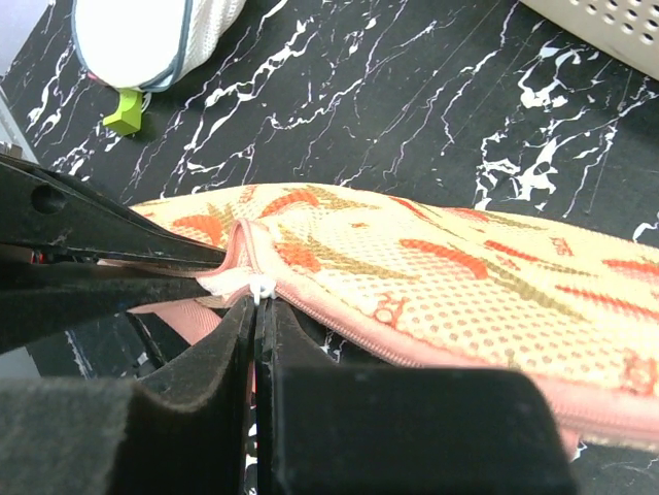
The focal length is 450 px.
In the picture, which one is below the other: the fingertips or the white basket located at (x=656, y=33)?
the fingertips
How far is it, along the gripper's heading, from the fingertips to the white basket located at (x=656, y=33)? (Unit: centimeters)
12.0
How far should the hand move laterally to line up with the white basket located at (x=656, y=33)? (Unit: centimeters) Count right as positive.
+18.1
